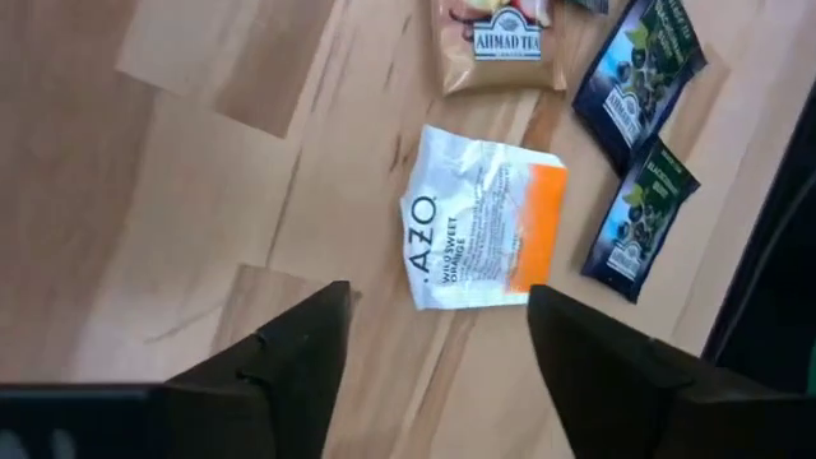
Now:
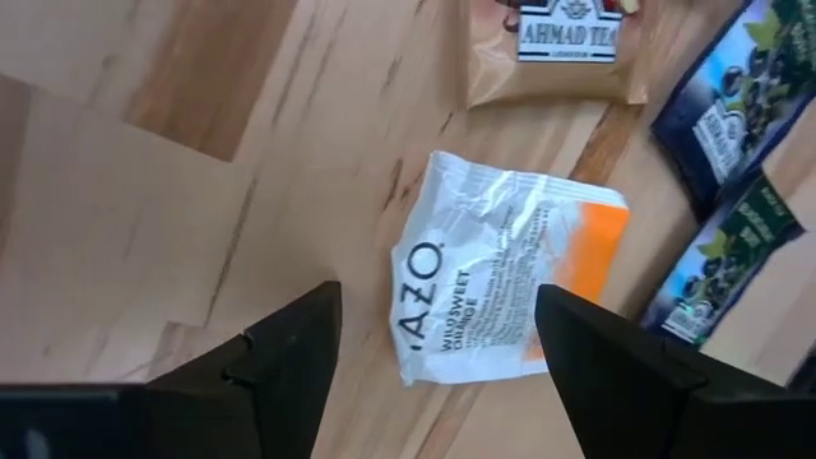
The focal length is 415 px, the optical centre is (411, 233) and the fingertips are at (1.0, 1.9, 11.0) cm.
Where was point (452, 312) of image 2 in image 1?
[447, 250]
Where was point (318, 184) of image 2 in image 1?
[345, 154]
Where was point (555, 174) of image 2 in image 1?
[509, 142]
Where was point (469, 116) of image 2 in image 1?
[445, 102]
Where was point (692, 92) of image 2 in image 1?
[597, 79]
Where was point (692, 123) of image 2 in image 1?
[602, 102]
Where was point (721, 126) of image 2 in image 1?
[622, 104]
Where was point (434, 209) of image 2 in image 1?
[427, 169]
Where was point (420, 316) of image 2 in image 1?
[424, 254]
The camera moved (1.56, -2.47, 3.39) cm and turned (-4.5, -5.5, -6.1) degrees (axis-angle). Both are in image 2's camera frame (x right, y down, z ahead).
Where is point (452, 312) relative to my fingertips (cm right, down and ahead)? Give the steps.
In image 1: (447, 250)
Lens distortion: small
Without the rotation = (447, 250) rotated by (4.5, 5.5, 6.1) degrees = (487, 223)
Parallax in y = 223 − 312 = -89 px
Pixels from centre = 223 − 233 = -10 px
Depth = (focal length × move down − pixels from centre × move ahead) / parallax = (415 × (-2.47) − (-10) × 3.39) / (-89) = (-1025.05 − (-33.9)) / (-89) = -991.15 / (-89) = 11.1 cm
Right of the camera = (x − centre x) × depth / focal length = (452 − 411) × 11.1 / 415 = 1.1 cm
Down from the camera = (y − centre y) × depth / focal length = (312 − 233) × 11.1 / 415 = 2.1 cm
From the fingertips = (right, down, depth) − fingertips = (1.1, 2.1, 11.1) − (1.0, 1.9, 11.0) = (0.1, 0.2, 0.1) cm
Would the fingertips close on that exact spot? yes
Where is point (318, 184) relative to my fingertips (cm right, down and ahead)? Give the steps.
In image 1: (345, 154)
Lens distortion: small
Without the rotation = (345, 154) rotated by (4.5, 5.5, 6.1) degrees = (395, 116)
Parallax in x = 395 − 318 = 77 px
Pixels from centre = 395 − 411 = -16 px
Depth = (focal length × move right − pixels from centre × move ahead) / parallax = (415 × 1.56 − (-16) × 3.39) / 77 = (647.4 − (-54.24)) / 77 = 701.64 / 77 = 9.1 cm
Right of the camera = (x − centre x) × depth / focal length = (318 − 411) × 9.1 / 415 = -2.0 cm
Down from the camera = (y − centre y) × depth / focal length = (184 − 233) × 9.1 / 415 = -1.1 cm
From the fingertips = (right, down, depth) − fingertips = (-2.0, -1.1, 9.1) − (1.0, 1.9, 11.0) = (-3.0, -3.0, -1.9) cm
Would the fingertips close on that exact spot? no
